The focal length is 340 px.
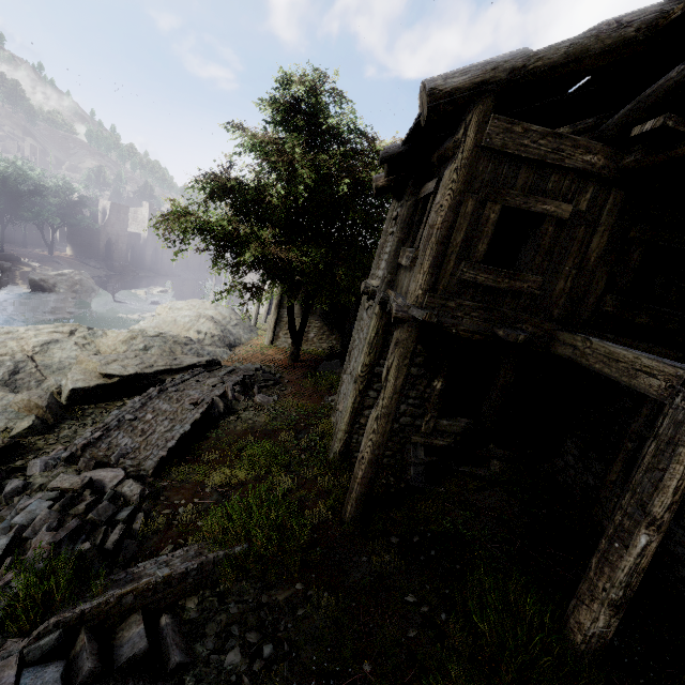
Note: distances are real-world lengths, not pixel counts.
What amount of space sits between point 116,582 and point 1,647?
3.93 feet

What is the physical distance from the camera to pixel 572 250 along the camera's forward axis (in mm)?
5469

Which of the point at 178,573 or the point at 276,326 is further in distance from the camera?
the point at 276,326

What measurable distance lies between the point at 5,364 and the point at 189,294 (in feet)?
165

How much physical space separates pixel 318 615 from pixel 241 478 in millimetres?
3636

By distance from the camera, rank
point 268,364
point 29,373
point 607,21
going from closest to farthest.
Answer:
1. point 607,21
2. point 29,373
3. point 268,364

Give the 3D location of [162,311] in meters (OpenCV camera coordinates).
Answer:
(-13.90, -2.35, 26.39)

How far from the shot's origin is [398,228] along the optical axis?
7469 mm

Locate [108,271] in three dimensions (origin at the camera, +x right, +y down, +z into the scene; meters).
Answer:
(-37.73, -11.48, 55.25)

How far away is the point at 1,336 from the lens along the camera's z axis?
13148 millimetres

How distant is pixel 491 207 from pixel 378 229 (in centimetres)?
1128

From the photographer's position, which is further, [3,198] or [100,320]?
[3,198]

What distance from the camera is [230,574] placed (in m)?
5.04

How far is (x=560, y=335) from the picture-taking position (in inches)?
217

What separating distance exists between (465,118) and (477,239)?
5.71 feet

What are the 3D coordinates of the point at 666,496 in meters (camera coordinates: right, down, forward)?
(3.36, 1.59, 3.55)

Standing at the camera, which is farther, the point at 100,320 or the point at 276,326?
the point at 100,320

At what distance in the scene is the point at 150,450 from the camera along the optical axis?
838cm

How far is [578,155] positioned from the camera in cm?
506

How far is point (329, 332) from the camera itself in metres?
24.3

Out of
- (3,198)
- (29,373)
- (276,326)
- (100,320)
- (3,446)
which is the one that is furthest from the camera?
(3,198)

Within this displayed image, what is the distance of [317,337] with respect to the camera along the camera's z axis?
24344 millimetres

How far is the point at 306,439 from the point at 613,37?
32.6ft
